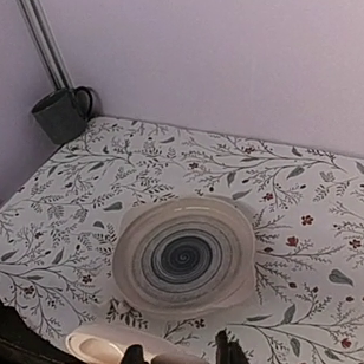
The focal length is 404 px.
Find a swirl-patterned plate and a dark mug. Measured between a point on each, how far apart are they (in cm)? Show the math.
Swirl-patterned plate: pixel (185, 257), depth ≈ 50.0 cm
Dark mug: pixel (62, 115), depth ≈ 77.8 cm
Gap across the image ≈ 31.7 cm
Depth gap = 77.8 - 50.0 = 27.8 cm
Distance = √(gap across the image² + depth gap²) = √(31.7² + 27.8²) = 42.2 cm
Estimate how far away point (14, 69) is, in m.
0.743
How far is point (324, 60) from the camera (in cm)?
51.0
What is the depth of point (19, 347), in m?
0.164
